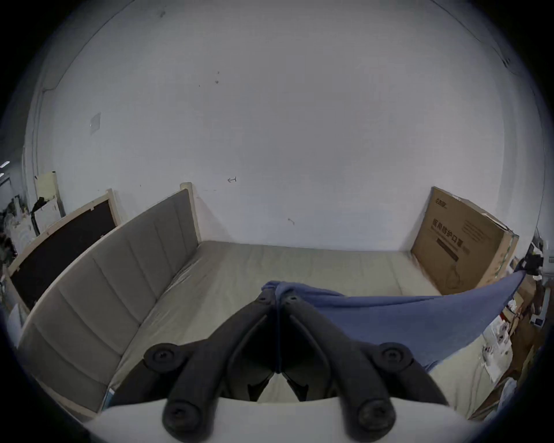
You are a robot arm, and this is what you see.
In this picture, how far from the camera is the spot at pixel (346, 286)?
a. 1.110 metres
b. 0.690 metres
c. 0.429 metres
b.
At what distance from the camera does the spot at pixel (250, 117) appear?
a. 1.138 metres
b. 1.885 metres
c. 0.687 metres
c.
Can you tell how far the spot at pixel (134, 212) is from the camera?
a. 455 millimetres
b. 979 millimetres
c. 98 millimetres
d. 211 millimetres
b.
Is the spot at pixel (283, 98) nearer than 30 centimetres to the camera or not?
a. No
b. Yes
a.
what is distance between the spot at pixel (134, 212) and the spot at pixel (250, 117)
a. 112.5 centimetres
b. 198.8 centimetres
a.
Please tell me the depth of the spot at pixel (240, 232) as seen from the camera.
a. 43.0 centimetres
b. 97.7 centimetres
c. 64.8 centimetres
b.
